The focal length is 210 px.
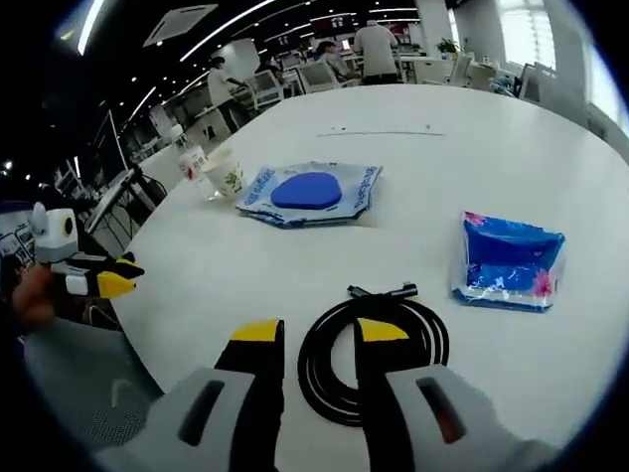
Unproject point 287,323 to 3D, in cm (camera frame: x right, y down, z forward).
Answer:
(-2.6, 8.3, 18.7)

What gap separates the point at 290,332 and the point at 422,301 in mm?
122

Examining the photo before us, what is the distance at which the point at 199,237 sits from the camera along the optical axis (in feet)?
1.056

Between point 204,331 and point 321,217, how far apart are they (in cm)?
19.8

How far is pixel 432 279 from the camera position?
0.171 meters

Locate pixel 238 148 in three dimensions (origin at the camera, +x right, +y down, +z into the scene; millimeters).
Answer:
(-230, -264, 571)

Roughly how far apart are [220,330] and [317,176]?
0.813 ft

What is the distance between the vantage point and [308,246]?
242mm

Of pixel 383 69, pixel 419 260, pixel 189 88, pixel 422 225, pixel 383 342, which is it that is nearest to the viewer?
pixel 383 342

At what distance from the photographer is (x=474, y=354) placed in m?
0.113

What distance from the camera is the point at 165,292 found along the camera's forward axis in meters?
0.261

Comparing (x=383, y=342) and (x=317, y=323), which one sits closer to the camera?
(x=383, y=342)

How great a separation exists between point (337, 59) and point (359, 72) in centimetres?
33.8

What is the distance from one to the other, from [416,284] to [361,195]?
12.5cm

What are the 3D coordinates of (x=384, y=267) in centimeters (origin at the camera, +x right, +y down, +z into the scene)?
(6.8, 3.1, 19.6)

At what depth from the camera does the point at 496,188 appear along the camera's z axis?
209mm

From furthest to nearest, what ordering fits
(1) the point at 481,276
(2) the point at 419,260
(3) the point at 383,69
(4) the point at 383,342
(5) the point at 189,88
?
(5) the point at 189,88
(3) the point at 383,69
(2) the point at 419,260
(1) the point at 481,276
(4) the point at 383,342

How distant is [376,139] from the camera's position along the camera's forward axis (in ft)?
1.217

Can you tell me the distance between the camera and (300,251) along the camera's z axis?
24.1 cm

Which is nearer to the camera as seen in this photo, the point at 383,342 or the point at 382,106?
the point at 383,342

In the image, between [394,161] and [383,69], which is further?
[383,69]

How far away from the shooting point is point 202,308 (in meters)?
0.224

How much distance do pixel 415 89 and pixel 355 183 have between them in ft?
2.166
